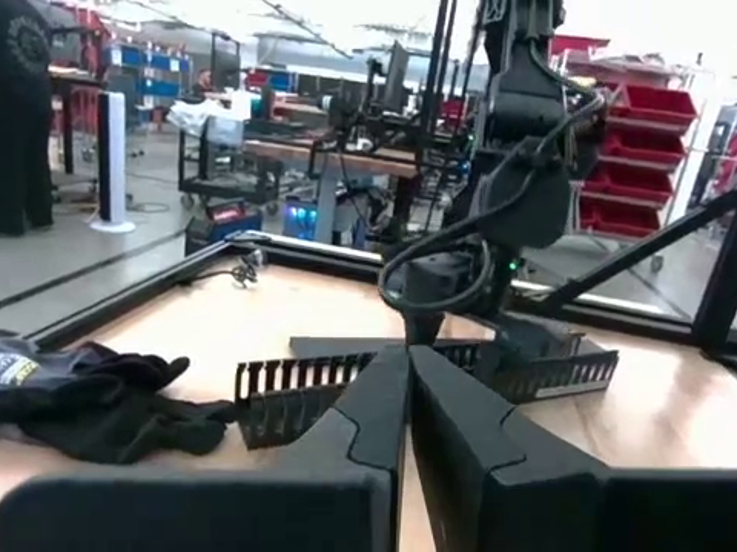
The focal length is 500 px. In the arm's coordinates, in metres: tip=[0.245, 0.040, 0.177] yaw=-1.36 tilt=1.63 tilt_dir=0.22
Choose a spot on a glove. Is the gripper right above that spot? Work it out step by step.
Glove: at (111, 434)
Where the gripper would land: below the picture
Offset right in the picture ≈ -0.163 m
Offset up in the picture ≈ 0.194 m
Picture right, in the arm's axes = (cos(yaw), sin(yaw)) = (cos(-1.36), sin(-1.36)) = (0.209, -0.978)
Picture up, in the arm's axes = (-sin(yaw), cos(yaw)) = (0.978, 0.209)
Move = offset right × picture right + offset up × picture up = -0.163 × (0.209, -0.978) + 0.194 × (0.978, 0.209) = (0.156, 0.200) m
Goal = tip + move = (0.245, 0.040) + (0.156, 0.200) = (0.401, 0.240) m
Distance to move = √(0.156² + 0.200²) = 0.254 m
Lined up (within 0.02 m)? 0.254 ≥ 0.02, so no
